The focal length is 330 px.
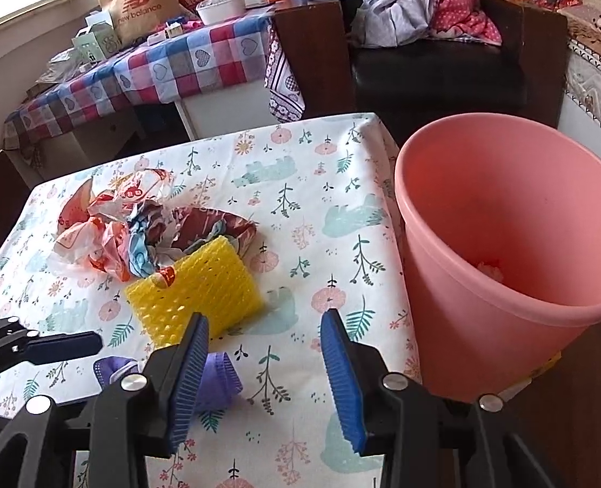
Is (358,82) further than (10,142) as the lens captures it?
No

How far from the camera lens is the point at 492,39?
826 millimetres

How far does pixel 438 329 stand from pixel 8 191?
85.1 centimetres

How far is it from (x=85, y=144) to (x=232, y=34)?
0.829 meters

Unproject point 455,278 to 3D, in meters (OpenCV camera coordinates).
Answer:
(0.089, 0.020, 0.175)

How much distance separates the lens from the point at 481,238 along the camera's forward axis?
0.363m

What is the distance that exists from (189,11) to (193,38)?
65.2 centimetres

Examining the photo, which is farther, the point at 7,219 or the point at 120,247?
the point at 7,219

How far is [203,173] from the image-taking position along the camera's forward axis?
0.354 m

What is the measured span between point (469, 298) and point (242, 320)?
14.9 centimetres

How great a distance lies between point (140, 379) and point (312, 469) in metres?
0.122

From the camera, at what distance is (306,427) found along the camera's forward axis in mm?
165

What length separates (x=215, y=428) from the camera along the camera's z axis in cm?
17.2

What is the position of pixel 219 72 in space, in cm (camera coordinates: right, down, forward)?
(-24.0, -53.1, 91.1)

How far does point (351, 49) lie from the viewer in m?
0.863

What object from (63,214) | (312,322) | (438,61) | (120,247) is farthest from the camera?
(438,61)

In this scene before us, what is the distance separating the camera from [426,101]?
0.856 m

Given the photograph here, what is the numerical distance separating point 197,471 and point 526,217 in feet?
1.263

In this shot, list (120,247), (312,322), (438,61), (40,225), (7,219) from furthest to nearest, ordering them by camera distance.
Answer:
(438,61)
(7,219)
(40,225)
(120,247)
(312,322)

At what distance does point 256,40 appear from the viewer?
2.728ft

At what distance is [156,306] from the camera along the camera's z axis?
195mm

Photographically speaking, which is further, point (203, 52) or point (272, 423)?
point (203, 52)

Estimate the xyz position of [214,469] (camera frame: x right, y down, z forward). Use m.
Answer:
(-0.045, 0.129, 0.153)
